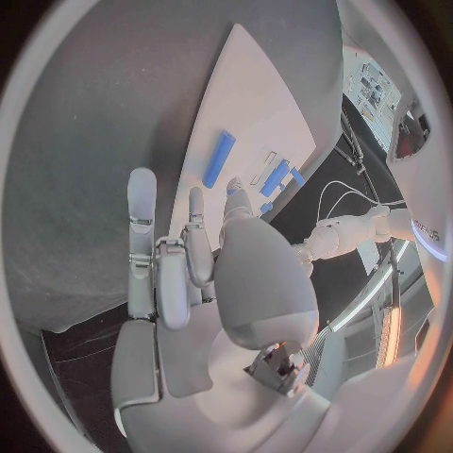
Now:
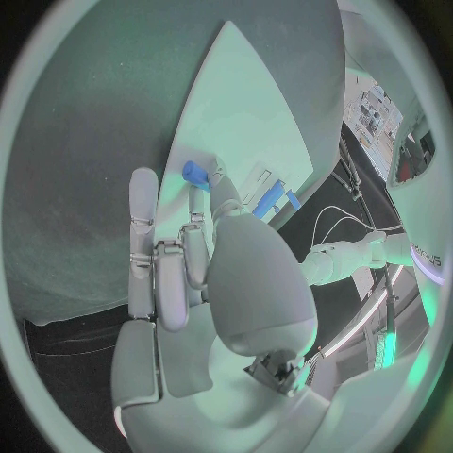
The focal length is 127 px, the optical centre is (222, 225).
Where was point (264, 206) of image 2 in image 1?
[271, 184]
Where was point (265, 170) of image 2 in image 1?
[271, 151]
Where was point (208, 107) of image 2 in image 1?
[221, 102]
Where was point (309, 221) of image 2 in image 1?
[313, 196]
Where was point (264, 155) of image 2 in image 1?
[270, 138]
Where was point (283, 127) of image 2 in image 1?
[286, 111]
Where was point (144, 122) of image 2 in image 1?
[166, 120]
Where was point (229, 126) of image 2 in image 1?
[239, 117]
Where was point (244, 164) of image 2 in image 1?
[252, 148]
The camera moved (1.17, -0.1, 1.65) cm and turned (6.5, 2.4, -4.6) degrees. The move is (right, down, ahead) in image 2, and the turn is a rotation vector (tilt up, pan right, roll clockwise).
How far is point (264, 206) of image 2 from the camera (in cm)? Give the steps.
In image 1: (271, 184)
Lens distortion: too large to triangulate
Depth ~ 19.6 cm
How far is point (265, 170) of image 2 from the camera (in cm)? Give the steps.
In image 1: (271, 151)
Lens distortion: too large to triangulate
Depth ~ 15.1 cm
